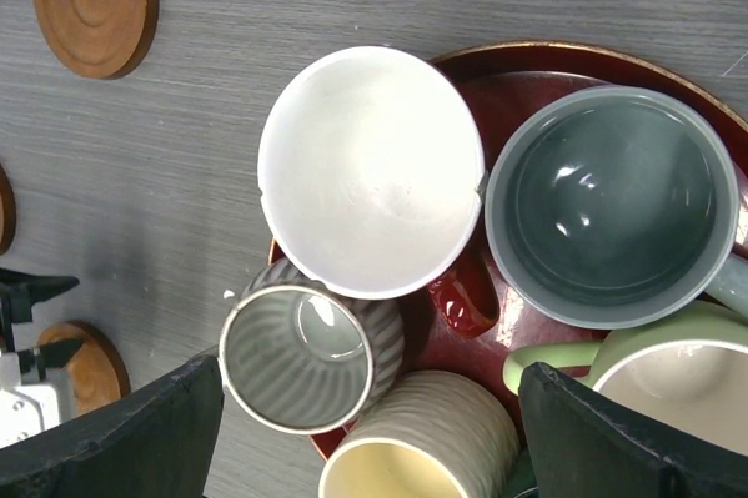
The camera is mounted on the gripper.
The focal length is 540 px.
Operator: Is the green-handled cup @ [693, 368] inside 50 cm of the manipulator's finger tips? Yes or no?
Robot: yes
